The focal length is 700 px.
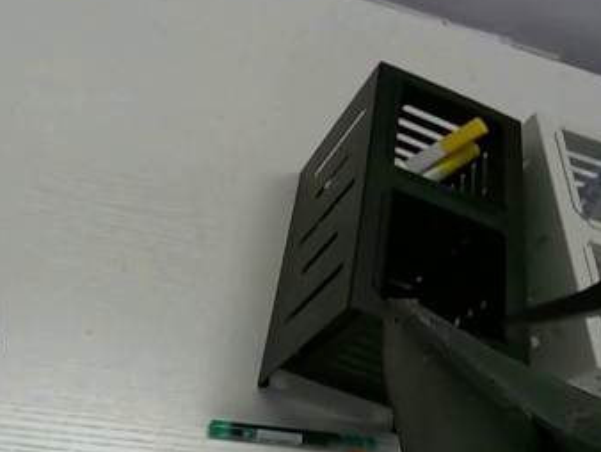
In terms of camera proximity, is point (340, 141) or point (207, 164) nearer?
point (340, 141)

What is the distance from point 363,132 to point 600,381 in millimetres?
200

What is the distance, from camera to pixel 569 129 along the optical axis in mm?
508

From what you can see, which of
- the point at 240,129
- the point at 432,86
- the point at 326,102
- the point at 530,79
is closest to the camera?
the point at 432,86

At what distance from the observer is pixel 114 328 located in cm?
43.3

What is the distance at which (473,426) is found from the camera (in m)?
0.10

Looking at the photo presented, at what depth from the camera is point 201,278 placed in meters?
0.48

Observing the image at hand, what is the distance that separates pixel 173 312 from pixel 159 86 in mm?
196

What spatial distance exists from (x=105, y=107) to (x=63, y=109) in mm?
33

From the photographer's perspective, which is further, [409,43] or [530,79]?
[530,79]

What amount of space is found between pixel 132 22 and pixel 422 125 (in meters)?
0.26

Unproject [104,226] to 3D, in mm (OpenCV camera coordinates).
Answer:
(-135, 0, 466)

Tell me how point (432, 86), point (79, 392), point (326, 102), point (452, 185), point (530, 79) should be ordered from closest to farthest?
point (79, 392) < point (432, 86) < point (452, 185) < point (326, 102) < point (530, 79)

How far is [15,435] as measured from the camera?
1.232 ft

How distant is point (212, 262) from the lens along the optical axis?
48.8 cm

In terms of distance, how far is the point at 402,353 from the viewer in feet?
0.45

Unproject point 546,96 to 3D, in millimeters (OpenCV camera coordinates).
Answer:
(253, -134, 764)

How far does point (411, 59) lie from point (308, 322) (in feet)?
1.25

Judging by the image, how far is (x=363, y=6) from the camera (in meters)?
0.72

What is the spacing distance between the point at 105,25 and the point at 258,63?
135mm

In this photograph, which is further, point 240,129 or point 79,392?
point 240,129

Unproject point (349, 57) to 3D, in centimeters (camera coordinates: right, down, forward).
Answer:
(4.4, -15.7, 66.6)

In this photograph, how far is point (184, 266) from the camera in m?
0.48
